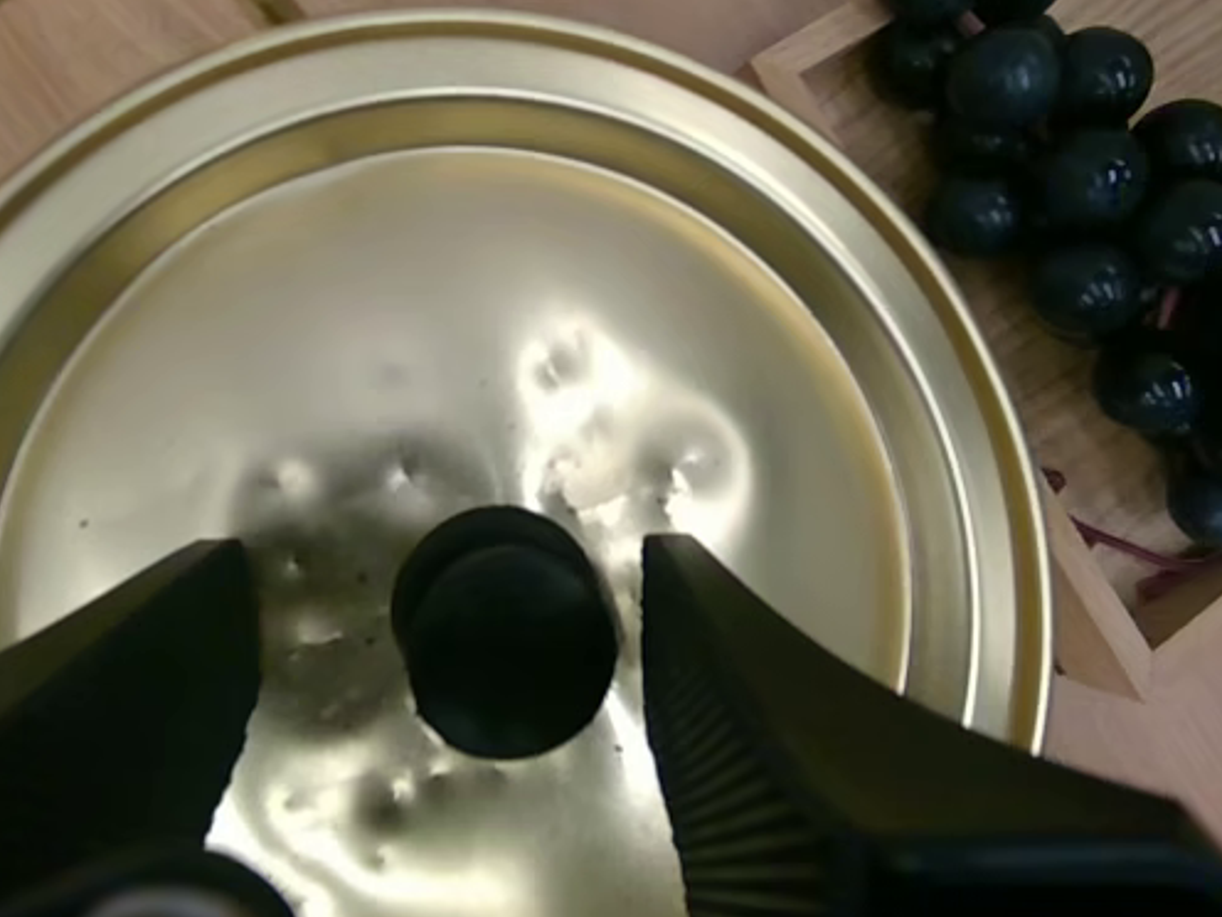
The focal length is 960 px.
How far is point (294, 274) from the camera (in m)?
0.136
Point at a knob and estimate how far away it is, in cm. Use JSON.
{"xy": [503, 632], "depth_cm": 10.6}
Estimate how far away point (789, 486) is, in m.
0.143
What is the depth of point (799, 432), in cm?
14.5
